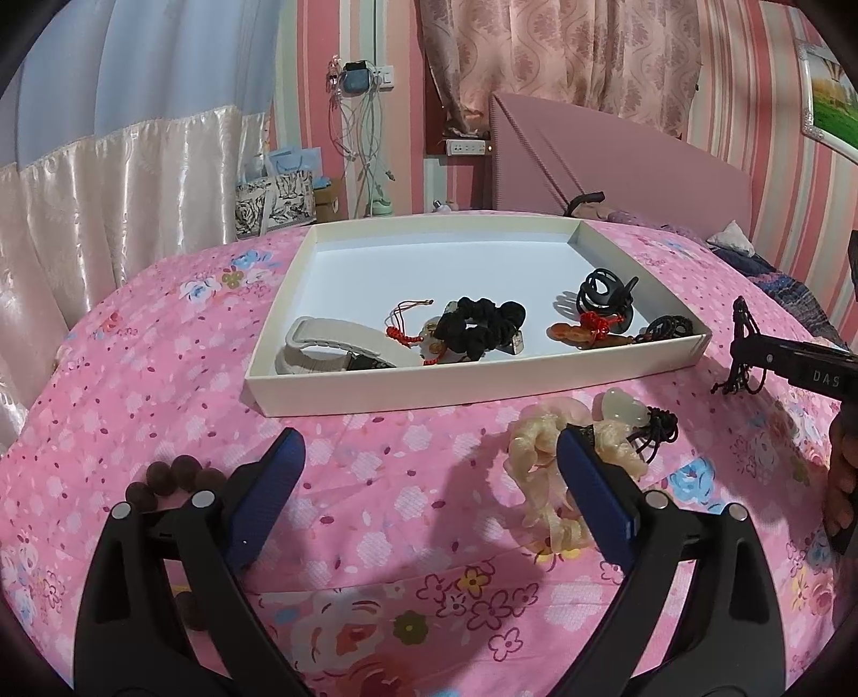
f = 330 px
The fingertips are 33 mm off the bed.
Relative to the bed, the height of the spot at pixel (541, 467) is 24 mm.
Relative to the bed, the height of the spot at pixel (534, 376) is 16 mm.
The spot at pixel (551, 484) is 24 mm above the bed.
